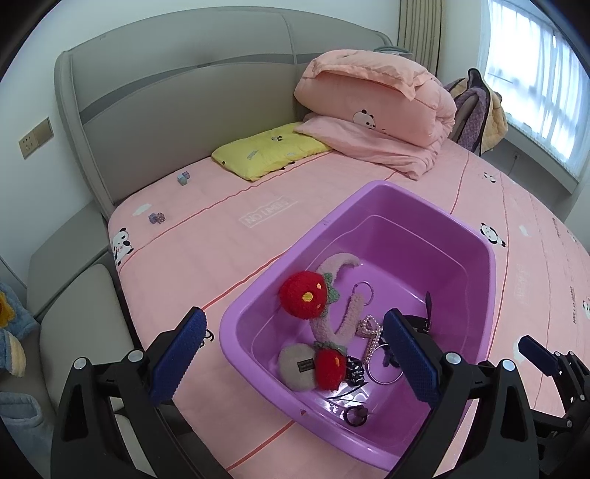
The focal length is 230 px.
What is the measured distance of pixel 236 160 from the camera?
699 millimetres

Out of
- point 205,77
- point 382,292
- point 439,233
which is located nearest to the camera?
point 439,233

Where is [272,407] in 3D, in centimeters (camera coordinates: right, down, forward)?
(-3.5, 24.5, 27.9)

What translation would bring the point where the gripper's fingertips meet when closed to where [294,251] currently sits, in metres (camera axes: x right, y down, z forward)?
(-0.001, -0.029, 0.118)

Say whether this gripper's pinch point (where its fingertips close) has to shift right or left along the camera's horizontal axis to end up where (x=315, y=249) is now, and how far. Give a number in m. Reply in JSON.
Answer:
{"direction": "right", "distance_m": 0.025}

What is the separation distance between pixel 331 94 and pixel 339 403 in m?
0.95

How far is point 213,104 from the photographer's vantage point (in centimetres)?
65.2

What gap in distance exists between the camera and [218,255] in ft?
1.56

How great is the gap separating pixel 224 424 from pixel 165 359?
0.30 metres

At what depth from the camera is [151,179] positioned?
2.191 ft

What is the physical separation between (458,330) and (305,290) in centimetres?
23.5

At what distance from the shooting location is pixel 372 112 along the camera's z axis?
68.3 cm

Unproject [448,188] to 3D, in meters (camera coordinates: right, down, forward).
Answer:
(0.599, -0.225, 0.718)

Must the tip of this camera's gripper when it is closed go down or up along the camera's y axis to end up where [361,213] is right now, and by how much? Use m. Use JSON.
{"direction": "up", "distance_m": 0.088}

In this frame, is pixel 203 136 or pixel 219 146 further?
pixel 219 146

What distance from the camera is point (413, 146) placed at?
0.73 m

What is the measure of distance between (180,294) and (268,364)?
22.7 cm

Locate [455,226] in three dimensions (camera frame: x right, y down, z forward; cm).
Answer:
(26.6, -3.3, 30.7)

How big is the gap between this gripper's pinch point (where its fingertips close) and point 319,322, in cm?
16.3

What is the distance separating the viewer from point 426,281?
39.6 cm

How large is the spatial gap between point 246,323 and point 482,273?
1.116ft

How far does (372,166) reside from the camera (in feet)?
2.55

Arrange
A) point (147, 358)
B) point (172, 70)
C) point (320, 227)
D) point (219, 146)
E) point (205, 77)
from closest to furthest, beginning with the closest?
1. point (147, 358)
2. point (320, 227)
3. point (172, 70)
4. point (205, 77)
5. point (219, 146)

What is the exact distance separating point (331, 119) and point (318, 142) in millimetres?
116

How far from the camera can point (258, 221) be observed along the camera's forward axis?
1.816 feet

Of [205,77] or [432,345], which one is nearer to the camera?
[432,345]
